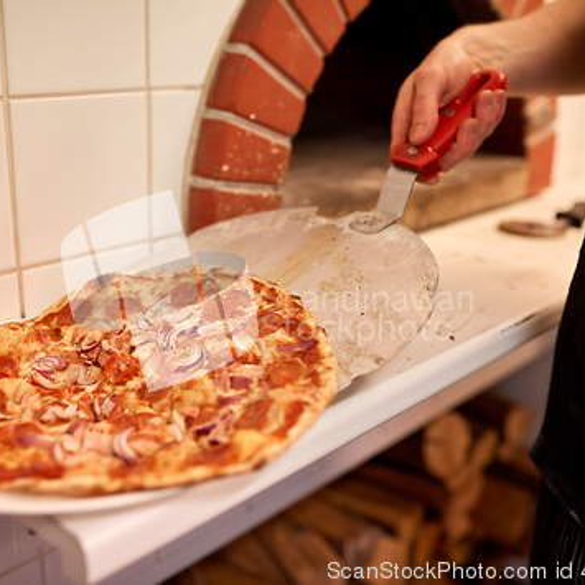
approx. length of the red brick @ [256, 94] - 98 mm.
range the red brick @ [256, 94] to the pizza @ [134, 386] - 361 mm.
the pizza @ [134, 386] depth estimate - 611 mm.
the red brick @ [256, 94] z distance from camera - 833 mm.
